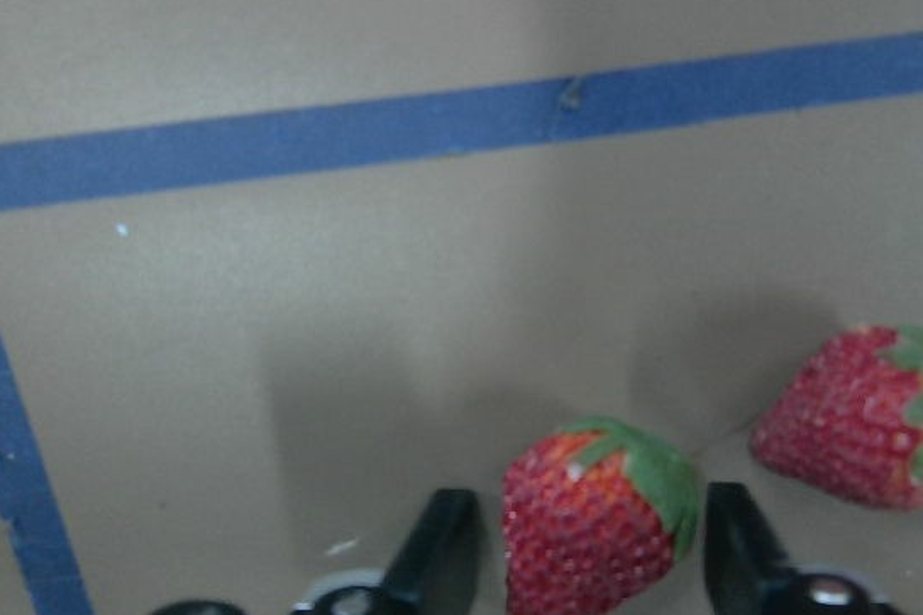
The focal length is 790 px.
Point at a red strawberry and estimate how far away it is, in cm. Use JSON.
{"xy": [874, 424], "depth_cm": 12.5}
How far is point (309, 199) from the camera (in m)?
0.126
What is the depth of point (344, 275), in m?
0.131
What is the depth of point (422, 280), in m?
0.133
